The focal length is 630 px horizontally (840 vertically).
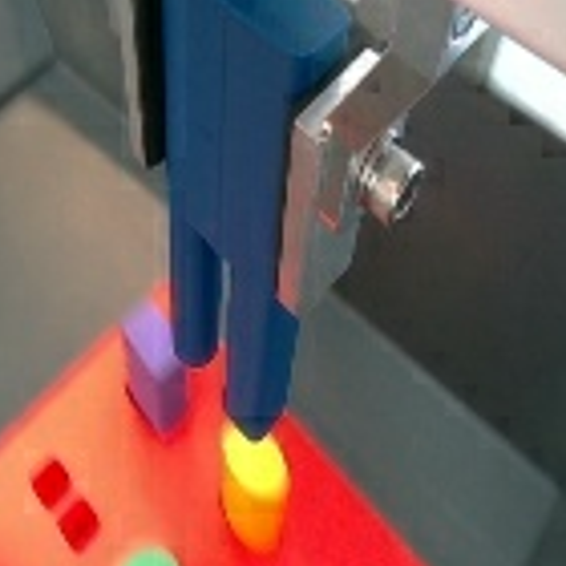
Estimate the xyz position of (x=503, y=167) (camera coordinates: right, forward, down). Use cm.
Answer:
(12.3, 37.4, -4.8)

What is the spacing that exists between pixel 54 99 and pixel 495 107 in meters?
0.373

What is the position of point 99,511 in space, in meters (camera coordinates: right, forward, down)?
(-0.100, 0.332, 0.094)

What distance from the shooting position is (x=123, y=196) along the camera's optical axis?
50.4 cm

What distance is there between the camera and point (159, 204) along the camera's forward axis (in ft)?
1.652

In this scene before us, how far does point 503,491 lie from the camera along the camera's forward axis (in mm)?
416

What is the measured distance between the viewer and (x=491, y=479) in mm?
420

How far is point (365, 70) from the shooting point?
0.375 feet

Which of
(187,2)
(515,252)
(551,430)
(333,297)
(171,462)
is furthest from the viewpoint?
(333,297)

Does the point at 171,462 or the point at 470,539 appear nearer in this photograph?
the point at 171,462

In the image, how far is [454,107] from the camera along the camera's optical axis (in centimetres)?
38.0

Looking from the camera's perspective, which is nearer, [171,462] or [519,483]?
[171,462]

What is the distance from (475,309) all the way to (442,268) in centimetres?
2.7

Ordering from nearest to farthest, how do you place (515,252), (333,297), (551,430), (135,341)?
(135,341)
(515,252)
(551,430)
(333,297)

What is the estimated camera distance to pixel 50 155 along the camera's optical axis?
51.8cm

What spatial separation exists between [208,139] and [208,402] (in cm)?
24.4

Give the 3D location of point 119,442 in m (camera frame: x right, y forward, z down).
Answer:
(-0.094, 0.352, 0.069)

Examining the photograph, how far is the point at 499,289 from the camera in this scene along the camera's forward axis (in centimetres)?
40.0

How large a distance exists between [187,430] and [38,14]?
14.24 inches

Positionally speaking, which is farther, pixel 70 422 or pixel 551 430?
pixel 551 430

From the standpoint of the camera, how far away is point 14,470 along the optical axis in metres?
0.336

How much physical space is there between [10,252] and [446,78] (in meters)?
0.324

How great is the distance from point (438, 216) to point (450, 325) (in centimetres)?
5.8
